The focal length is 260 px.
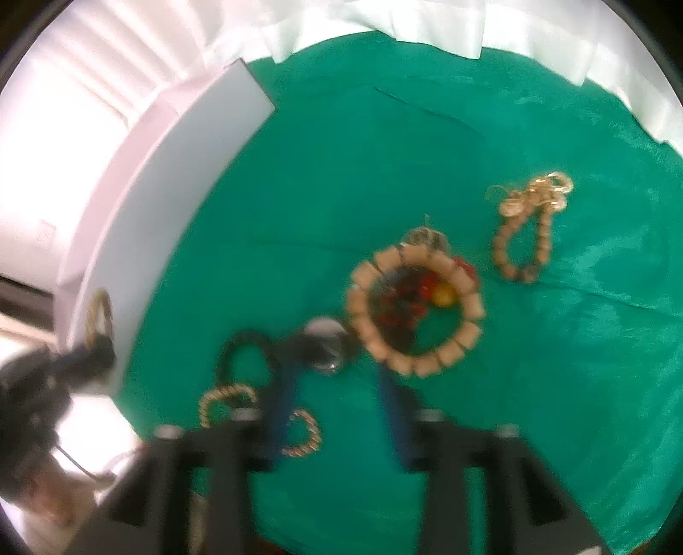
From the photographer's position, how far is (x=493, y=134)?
0.619ft

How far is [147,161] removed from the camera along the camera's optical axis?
196 mm

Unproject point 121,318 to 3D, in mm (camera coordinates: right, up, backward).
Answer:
(-267, -30, -243)

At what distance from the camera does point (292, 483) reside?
167mm

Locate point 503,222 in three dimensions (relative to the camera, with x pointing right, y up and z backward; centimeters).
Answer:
(12.9, 5.6, -17.0)

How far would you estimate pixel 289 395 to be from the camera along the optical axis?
85 mm

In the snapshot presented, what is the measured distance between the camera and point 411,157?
0.21 metres

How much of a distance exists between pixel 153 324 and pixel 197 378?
0.351 feet

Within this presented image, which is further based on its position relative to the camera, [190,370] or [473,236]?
[190,370]

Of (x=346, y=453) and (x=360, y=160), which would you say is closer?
(x=346, y=453)

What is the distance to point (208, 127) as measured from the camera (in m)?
0.23

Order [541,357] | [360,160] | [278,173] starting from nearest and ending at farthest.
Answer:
[541,357], [360,160], [278,173]

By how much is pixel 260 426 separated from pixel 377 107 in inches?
12.14

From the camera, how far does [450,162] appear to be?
197mm

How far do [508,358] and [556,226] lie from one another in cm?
11.7

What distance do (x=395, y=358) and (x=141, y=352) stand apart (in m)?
0.31

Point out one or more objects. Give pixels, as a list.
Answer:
- wooden bead bracelet (416,309)

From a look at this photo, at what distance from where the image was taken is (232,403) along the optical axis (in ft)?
0.66
